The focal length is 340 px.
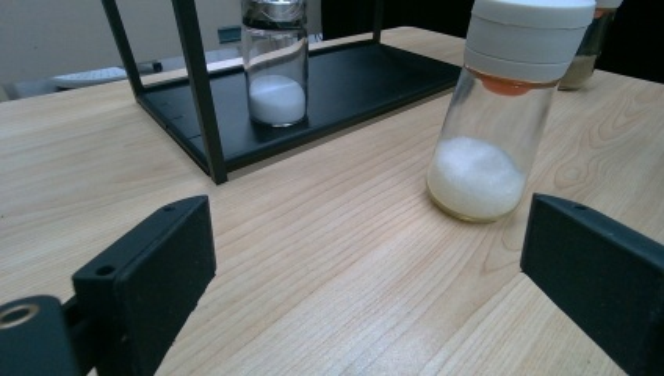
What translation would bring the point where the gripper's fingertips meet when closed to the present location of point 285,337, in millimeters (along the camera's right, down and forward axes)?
(-32, 64, 49)

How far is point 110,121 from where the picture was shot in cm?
34.0

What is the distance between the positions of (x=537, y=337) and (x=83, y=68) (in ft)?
5.405

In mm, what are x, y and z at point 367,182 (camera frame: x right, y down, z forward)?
(28, -5, 270)

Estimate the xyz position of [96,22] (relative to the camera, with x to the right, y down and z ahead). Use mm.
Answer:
(-878, -618, 1256)

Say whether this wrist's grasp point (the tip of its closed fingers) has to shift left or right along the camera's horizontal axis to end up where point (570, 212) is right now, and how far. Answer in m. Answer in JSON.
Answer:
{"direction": "right", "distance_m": 0.048}

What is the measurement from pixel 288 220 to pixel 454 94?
0.133m

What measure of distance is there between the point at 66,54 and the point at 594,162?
63.65 inches

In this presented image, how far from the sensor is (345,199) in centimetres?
25.0

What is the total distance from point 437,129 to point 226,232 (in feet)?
0.782

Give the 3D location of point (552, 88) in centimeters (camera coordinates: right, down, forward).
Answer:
(11.8, -5.4, 18.2)

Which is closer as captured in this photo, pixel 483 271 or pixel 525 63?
pixel 525 63

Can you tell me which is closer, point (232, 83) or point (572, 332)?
point (572, 332)

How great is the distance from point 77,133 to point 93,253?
178mm

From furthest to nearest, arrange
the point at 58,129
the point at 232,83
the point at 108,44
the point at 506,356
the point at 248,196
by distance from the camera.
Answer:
the point at 108,44, the point at 232,83, the point at 58,129, the point at 248,196, the point at 506,356

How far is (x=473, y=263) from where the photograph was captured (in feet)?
0.670

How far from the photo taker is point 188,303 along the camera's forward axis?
8.1cm

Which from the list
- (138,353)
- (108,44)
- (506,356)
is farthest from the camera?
(108,44)

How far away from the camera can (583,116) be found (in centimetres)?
39.2

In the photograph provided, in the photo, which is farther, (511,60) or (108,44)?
(108,44)

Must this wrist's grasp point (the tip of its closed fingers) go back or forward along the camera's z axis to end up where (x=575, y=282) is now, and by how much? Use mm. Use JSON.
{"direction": "back", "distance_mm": 34}

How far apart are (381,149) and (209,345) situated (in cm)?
21.5

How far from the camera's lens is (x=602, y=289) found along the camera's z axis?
7.3 centimetres

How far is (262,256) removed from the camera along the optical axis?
0.204 metres

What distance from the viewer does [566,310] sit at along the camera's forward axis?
0.083 m

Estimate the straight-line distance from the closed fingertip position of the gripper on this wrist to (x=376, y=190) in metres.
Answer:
0.150

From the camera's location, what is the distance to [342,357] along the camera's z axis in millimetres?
155
